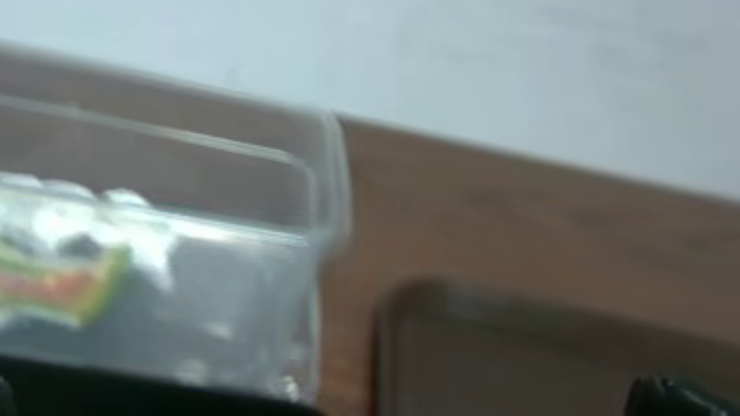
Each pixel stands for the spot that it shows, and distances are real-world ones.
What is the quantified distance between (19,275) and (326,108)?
403 millimetres

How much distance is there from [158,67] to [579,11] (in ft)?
1.283

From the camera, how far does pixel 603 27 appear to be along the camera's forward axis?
61.0cm

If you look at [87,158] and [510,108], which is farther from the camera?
[510,108]

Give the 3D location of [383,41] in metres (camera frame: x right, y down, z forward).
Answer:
(0.011, -0.155, 0.604)

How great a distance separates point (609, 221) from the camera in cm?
57.9

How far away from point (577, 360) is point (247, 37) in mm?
391

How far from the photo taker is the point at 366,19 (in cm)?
59.1

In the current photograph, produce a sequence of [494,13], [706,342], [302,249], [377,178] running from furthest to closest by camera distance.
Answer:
[494,13], [377,178], [706,342], [302,249]

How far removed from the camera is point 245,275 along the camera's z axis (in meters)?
0.276

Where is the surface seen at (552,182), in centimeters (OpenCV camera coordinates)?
(16.7, -2.4, 61.6)

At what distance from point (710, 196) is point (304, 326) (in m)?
0.503

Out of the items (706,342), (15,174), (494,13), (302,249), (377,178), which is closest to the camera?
(302,249)

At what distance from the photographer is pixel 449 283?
0.420m

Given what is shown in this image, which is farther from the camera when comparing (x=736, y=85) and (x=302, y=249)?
(x=736, y=85)

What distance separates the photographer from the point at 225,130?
364 mm

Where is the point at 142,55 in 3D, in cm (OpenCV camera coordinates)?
(-21.3, -14.3, 59.4)

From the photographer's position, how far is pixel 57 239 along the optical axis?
0.836 ft

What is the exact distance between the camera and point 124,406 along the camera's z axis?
10.23 inches

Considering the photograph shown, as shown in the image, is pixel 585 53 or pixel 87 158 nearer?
pixel 87 158

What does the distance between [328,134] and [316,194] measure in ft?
0.109

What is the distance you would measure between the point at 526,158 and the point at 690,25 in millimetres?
189

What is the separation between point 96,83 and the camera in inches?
13.54
